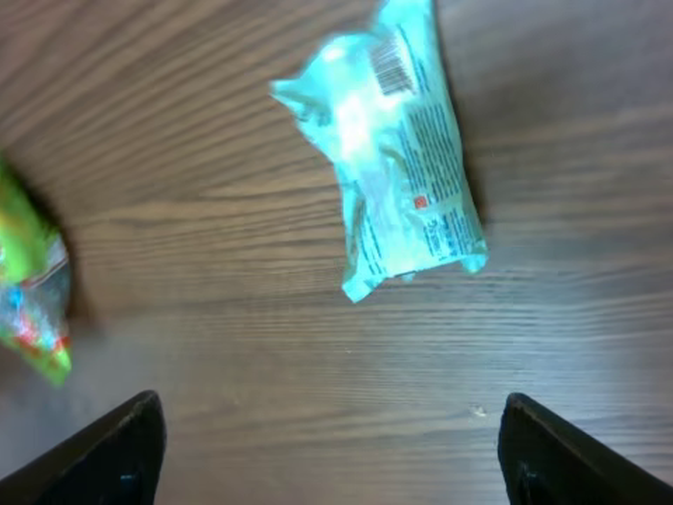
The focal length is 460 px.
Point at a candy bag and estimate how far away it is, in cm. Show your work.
Position in the image: (366, 98)
Opposite edges: (349, 34), (409, 276)
Size in pixels = √((409 − 349)² + (276 − 34)²) = 249 px
Physical size ≈ 10.8 cm
Distance = focal length × physical size ÷ size in pixels = 460 × 10.8 ÷ 249 = 20.0 cm
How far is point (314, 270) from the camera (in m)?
0.27
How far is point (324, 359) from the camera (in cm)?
29.9
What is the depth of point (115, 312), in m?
0.35
